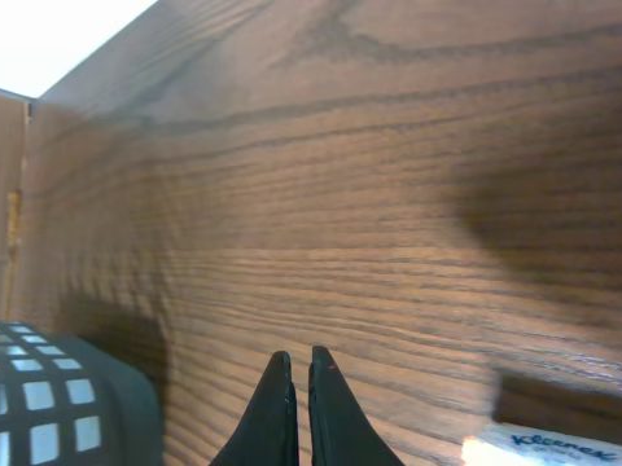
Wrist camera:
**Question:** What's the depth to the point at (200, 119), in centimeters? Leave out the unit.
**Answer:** 28

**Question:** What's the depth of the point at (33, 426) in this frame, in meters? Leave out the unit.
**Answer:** 0.21

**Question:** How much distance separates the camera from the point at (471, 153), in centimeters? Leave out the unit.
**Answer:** 16

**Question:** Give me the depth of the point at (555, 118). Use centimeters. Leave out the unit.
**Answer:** 14

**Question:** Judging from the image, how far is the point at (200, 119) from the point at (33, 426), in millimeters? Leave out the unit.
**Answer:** 200

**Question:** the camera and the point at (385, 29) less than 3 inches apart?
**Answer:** no

